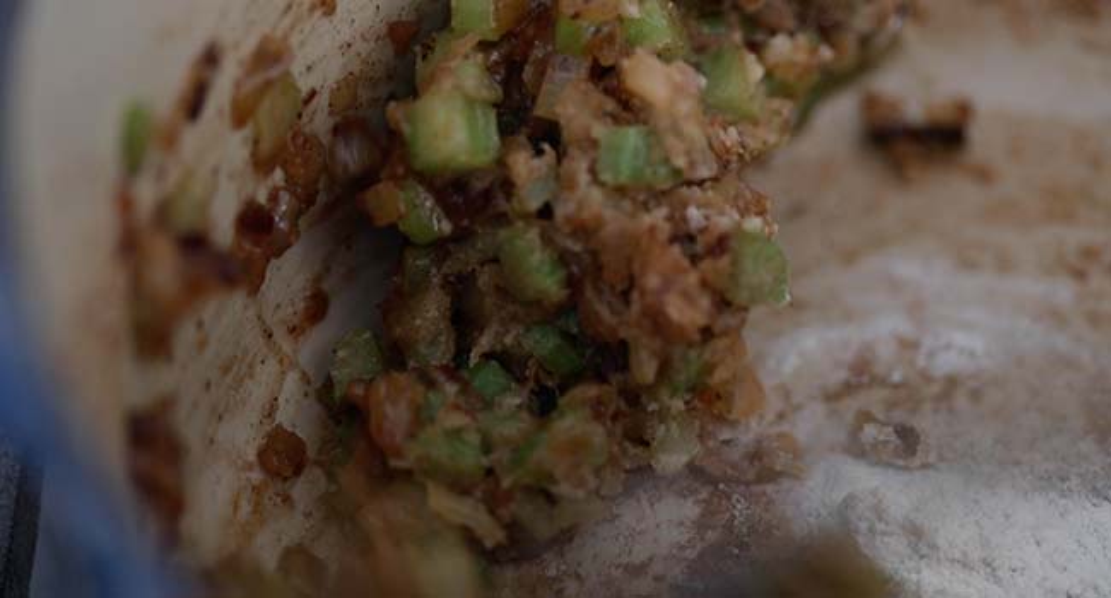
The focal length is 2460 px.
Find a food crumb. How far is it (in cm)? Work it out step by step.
Location: (915, 128)
Edge pixels: (864, 123), (966, 132)
Size in the image = √((966 − 864)² + (132 − 123)²) = 102 px
Physical size ≈ 1.1 cm
Distance from the camera = focal length × physical size / size in the image = 2460 × 1.1 / 102 = 26.5 cm
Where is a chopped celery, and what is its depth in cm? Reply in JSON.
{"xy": [450, 134], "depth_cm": 19.3}
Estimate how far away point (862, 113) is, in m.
0.253
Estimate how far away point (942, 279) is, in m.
0.240
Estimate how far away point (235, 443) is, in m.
0.191
